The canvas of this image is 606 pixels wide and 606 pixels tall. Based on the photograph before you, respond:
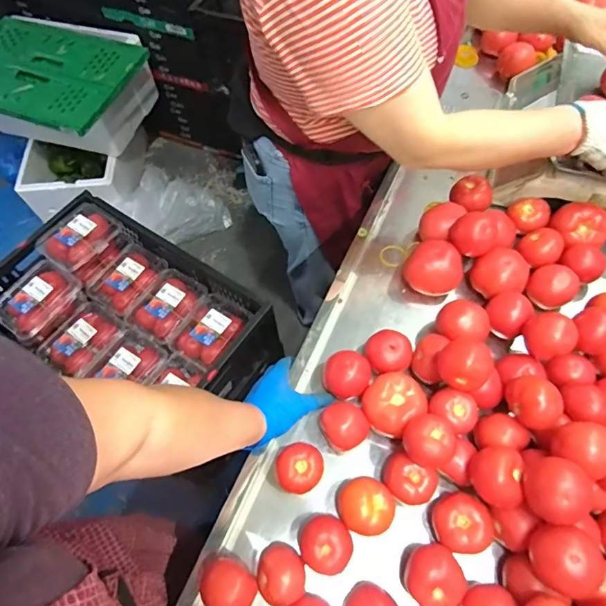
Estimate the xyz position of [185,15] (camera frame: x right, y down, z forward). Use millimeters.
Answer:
(-366, -892, 1387)

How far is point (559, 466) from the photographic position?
470 mm

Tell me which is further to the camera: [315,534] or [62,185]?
[62,185]

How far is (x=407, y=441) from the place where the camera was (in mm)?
530

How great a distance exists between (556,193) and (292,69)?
1.444ft

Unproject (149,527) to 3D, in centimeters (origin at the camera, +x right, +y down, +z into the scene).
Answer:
(-21.4, 31.3, 62.3)

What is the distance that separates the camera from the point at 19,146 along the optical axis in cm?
171.9

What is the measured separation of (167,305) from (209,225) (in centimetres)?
73.1

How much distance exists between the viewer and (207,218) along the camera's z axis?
170.1cm

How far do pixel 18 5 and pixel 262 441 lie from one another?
72.86 inches

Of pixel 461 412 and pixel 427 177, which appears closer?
pixel 461 412

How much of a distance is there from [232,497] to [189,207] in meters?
1.288

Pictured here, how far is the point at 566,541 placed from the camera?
451mm

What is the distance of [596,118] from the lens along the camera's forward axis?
584 millimetres

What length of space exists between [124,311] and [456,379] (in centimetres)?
79.7

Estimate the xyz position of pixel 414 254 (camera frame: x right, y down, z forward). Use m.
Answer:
(0.169, -0.073, 0.678)

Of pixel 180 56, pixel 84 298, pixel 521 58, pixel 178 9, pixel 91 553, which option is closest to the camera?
pixel 91 553

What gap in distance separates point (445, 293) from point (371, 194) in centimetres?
22.8

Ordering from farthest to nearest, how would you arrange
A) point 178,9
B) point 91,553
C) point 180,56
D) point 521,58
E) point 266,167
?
point 180,56 → point 178,9 → point 521,58 → point 266,167 → point 91,553

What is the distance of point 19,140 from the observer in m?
1.676

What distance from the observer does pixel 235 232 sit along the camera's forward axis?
5.778ft

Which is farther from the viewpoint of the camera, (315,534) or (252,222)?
(252,222)

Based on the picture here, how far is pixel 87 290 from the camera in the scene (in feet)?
3.596
